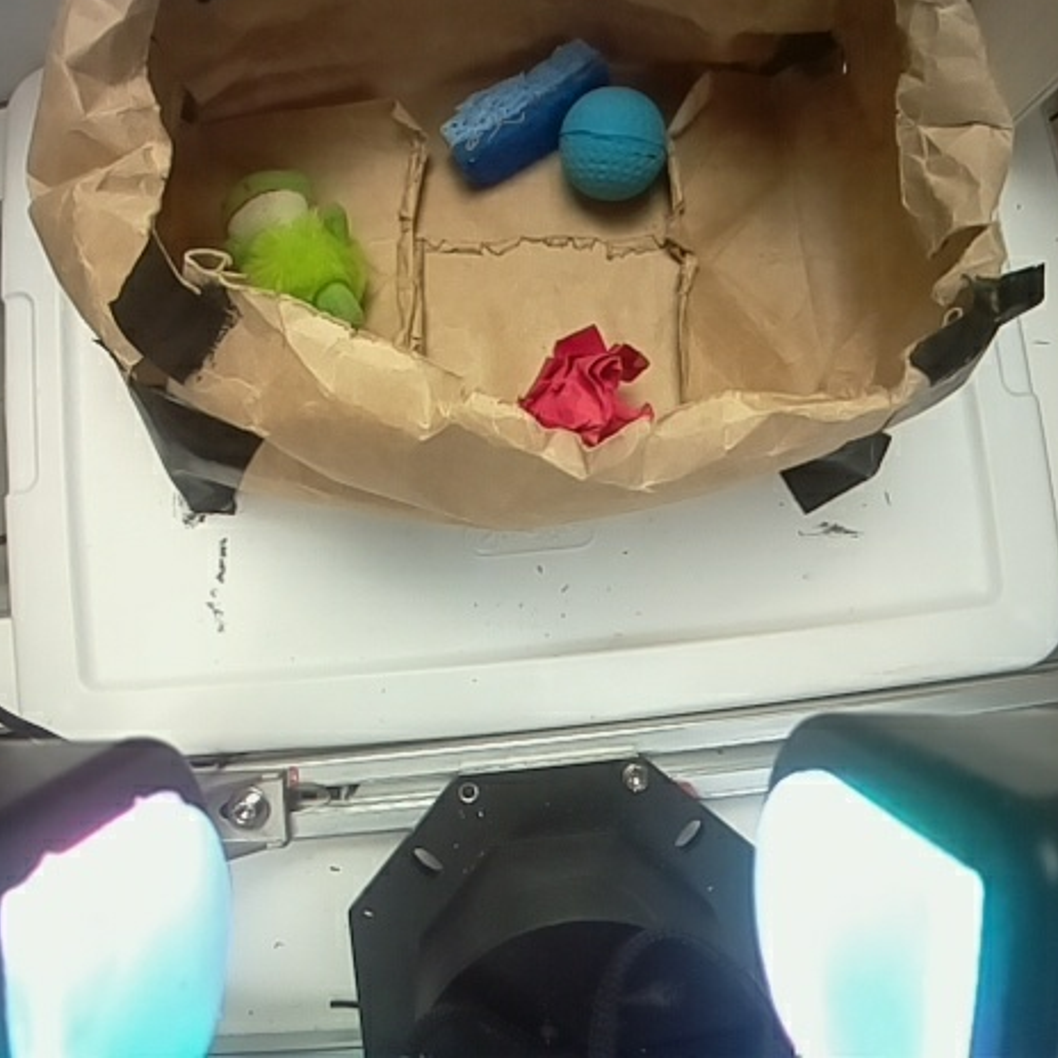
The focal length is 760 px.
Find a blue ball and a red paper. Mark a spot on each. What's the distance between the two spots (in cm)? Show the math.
Blue ball: pixel (616, 142), depth: about 26.5 cm
Red paper: pixel (589, 386), depth: about 25.7 cm
Difference across the image: about 9.0 cm
Depth difference = 26.5 - 25.7 = 0.8 cm
Distance = sqrt(difference across the image^2 + depth difference^2) = sqrt(9.0^2 + 0.8^2) = 9.0 cm
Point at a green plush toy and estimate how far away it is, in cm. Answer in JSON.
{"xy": [297, 245], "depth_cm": 26.9}
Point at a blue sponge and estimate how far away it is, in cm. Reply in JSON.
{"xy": [530, 106], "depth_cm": 27.9}
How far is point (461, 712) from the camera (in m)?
0.28
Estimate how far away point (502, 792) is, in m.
0.27
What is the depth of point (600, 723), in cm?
28.3
